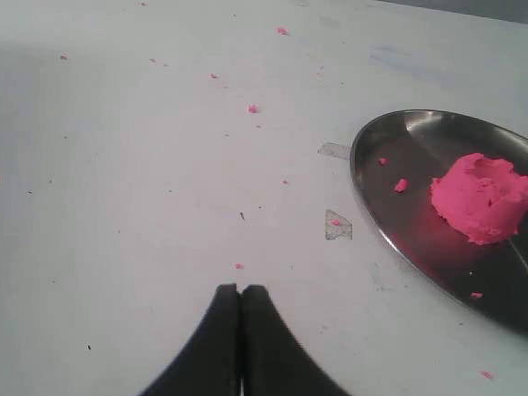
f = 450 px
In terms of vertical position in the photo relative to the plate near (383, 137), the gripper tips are further down.
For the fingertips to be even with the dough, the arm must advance 8.2 in.
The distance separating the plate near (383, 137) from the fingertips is 13.4 in.
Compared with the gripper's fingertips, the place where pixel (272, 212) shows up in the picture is higher.
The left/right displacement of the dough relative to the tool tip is 6.9 in to the right.
